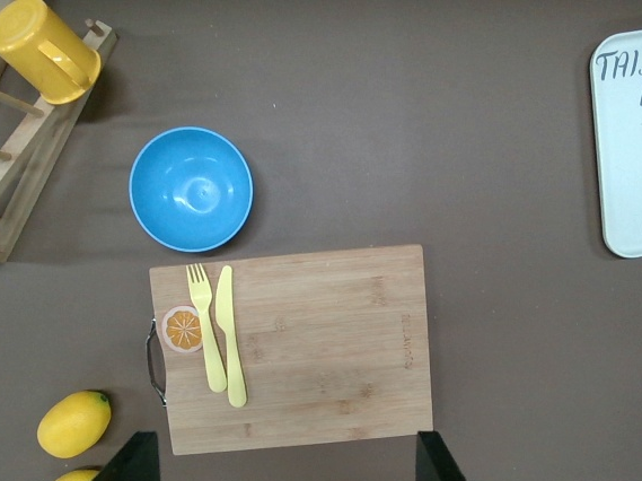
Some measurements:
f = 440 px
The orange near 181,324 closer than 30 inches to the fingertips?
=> Yep
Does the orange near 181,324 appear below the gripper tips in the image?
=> Nope
